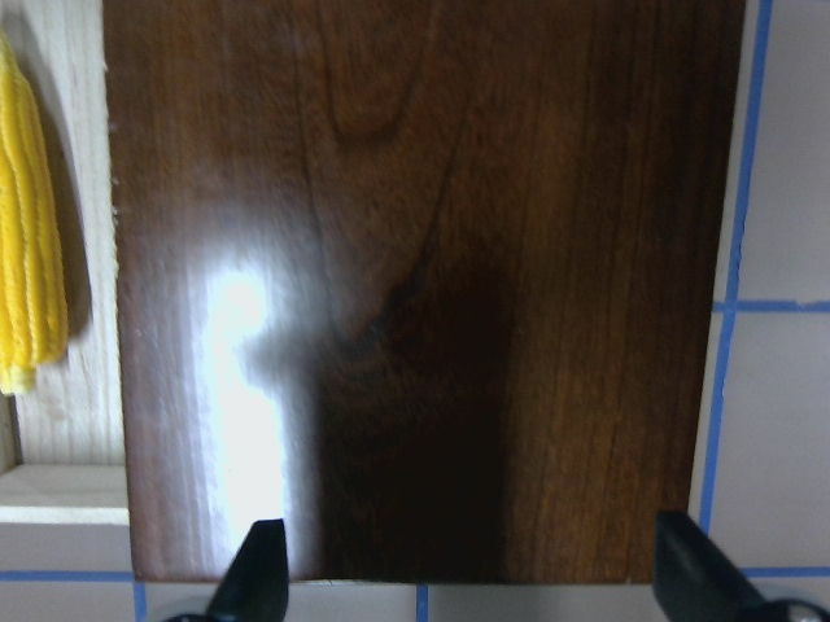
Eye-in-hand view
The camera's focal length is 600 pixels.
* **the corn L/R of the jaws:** left
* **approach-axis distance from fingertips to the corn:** 214 millimeters
